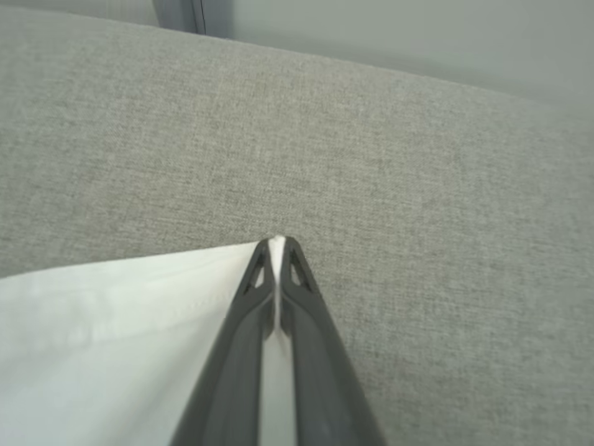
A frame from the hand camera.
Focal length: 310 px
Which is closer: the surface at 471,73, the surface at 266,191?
the surface at 266,191
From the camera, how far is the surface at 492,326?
around 5.3 in
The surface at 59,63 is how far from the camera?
around 5.3 in
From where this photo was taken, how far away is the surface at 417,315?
around 5.1 in
